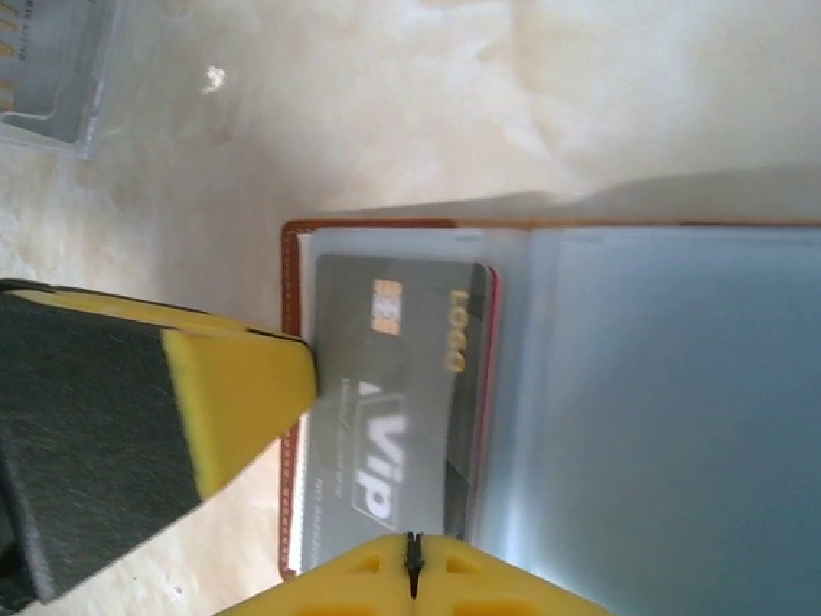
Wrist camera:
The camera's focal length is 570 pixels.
The Euclidean distance from the gripper fingertips to the black vip card near (401, 325) is 52 millimetres.
